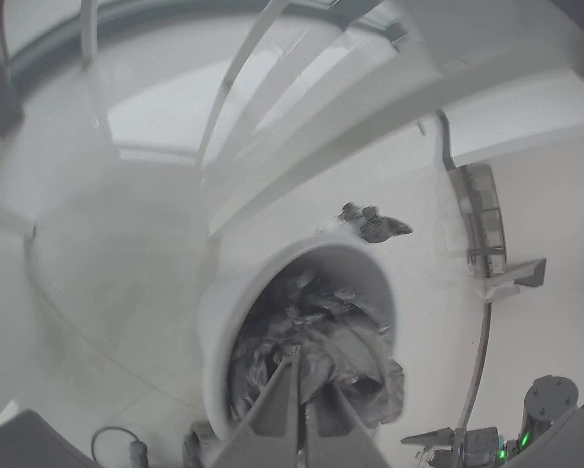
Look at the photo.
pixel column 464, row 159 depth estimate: 1376 mm
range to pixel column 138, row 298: 252 mm
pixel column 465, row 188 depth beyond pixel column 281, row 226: 1705 mm
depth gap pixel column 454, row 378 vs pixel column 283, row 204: 744 mm
